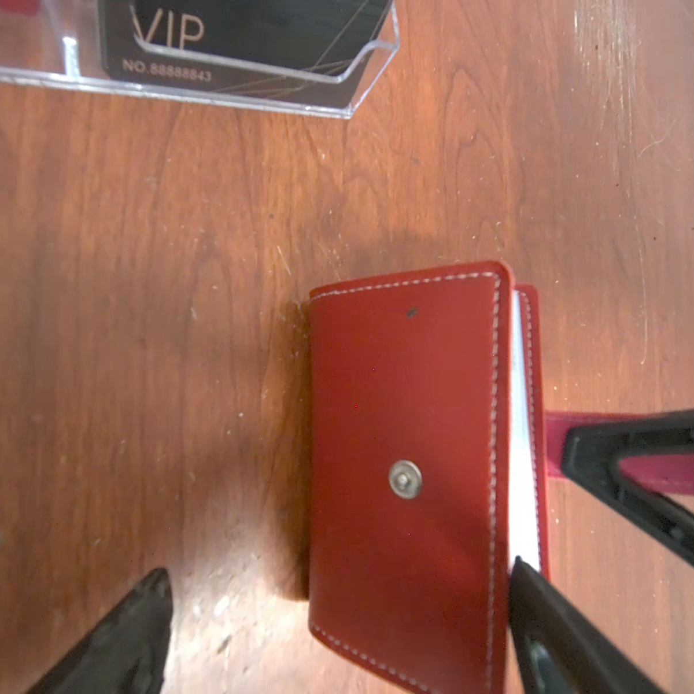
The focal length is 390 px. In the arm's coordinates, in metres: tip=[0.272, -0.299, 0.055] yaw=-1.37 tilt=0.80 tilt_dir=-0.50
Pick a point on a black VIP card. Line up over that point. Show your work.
Black VIP card: pixel (290, 34)
Spot straight below the gripper: (264, 538)
Gap right in the picture ≈ -0.006 m (as if seen from straight overhead; perspective puts the point's pixel right of the landing spot)
Gap up in the picture ≈ 0.147 m
Picture right, in the arm's axes = (cos(yaw), sin(yaw)) = (cos(-1.37), sin(-1.37)) = (0.199, -0.980)
Picture up, in the arm's axes = (-sin(yaw), cos(yaw)) = (0.980, 0.199)
Move = gap right * picture right + gap up * picture up = -0.006 * (0.199, -0.980) + 0.147 * (0.980, 0.199) = (0.143, 0.035) m
New position = tip + move = (0.272, -0.299) + (0.143, 0.035) = (0.415, -0.264) m
Length of the move = sqrt(0.143^2 + 0.035^2) = 0.147 m
Lined up already (within 0.02 m)? 0.147 >= 0.02, so no
